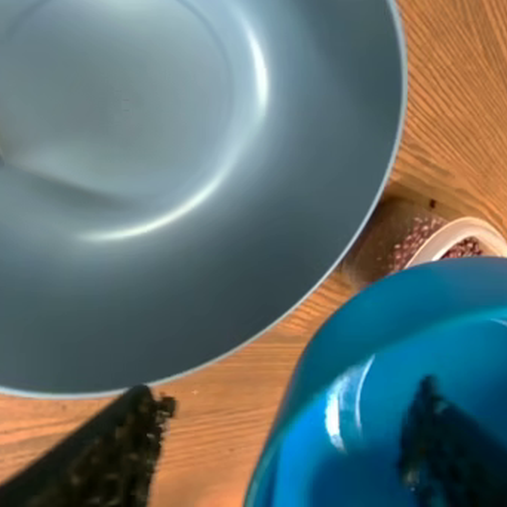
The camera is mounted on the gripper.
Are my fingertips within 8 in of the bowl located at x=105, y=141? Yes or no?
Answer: Yes.
